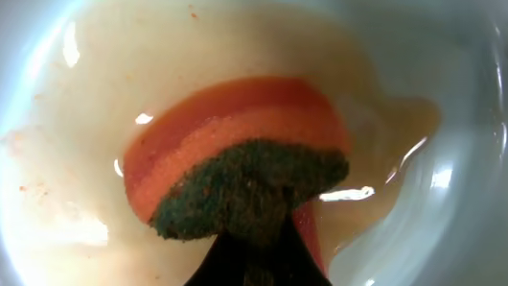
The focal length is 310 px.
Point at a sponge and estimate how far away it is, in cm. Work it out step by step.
Location: (241, 166)
Edges: (158, 232), (316, 89)
Size in pixels = √((316 - 158)² + (232 - 89)²) = 213 px
True size ≈ 6.5 cm
Depth = focal length · true size / size in pixels = 310 · 6.5 / 213 = 9.5 cm
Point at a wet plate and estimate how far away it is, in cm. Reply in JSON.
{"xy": [59, 7], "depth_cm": 7.0}
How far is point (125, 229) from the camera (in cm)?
9.2
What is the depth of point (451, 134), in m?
0.115
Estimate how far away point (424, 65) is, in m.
0.104
